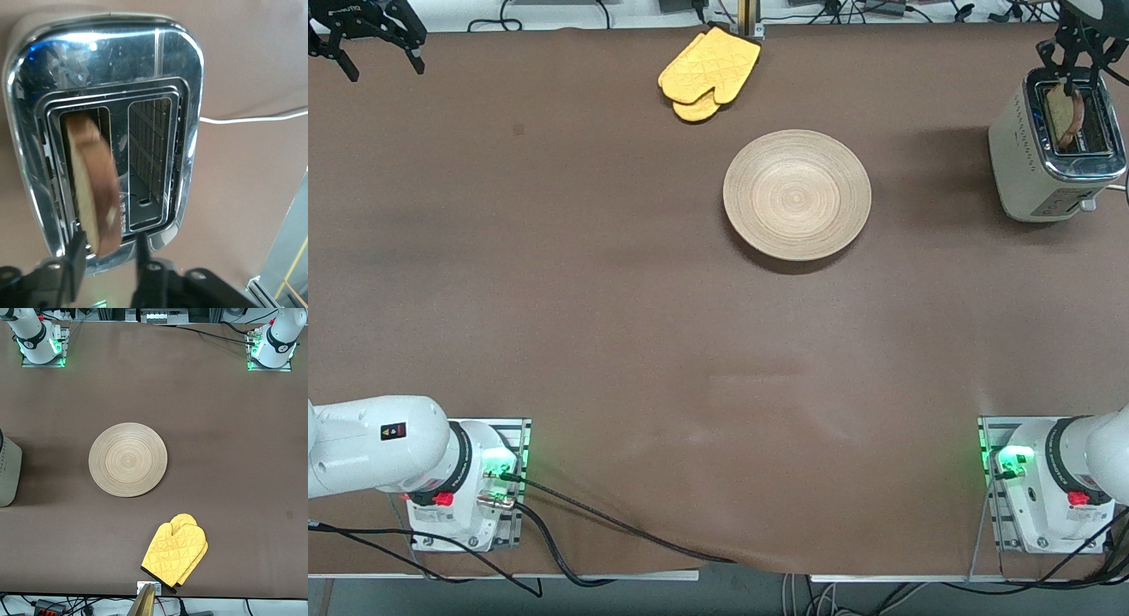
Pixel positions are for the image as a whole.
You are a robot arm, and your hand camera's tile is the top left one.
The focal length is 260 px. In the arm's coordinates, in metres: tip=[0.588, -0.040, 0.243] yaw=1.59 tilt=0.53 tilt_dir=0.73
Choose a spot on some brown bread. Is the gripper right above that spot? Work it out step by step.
Brown bread: at (94, 187)
Where the gripper would land: (100, 218)
Error right in the picture ≈ -0.001 m
Error up in the picture ≈ 0.029 m
Picture right, in the arm's axes = (cos(yaw), sin(yaw)) = (cos(1.59), sin(1.59)) = (-0.019, 1.000)
Picture up, in the arm's axes = (-sin(yaw), cos(yaw)) = (-1.000, -0.019)
Move = error right × picture right + error up × picture up = -0.001 × (-0.019, 1.000) + 0.029 × (-1.000, -0.019) = (-0.029, -0.002) m
New position = tip + move = (0.588, -0.040) + (-0.029, -0.002) = (0.559, -0.042) m
Distance to move = √((-0.029)² + (-0.002)²) = 0.029 m
Lined up (within 0.02 m)? 0.029 ≥ 0.02, so no
